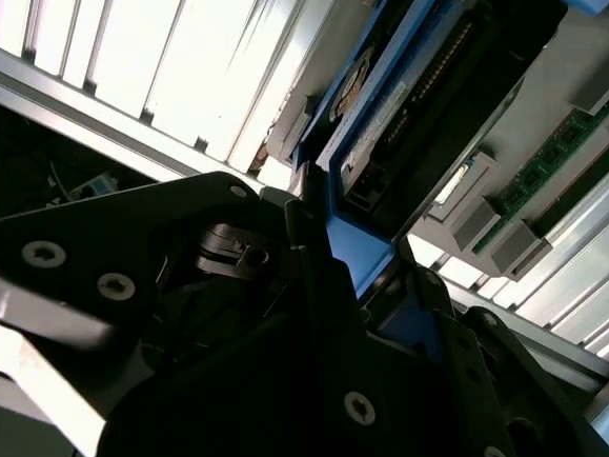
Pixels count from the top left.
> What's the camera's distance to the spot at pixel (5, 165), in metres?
1.20 metres
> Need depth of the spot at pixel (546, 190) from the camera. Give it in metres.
0.28 metres
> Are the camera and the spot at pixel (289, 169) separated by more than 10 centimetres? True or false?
true
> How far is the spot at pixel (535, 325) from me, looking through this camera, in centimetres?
35 centimetres
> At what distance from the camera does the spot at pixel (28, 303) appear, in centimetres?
6 centimetres
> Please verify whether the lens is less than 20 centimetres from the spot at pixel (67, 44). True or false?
false
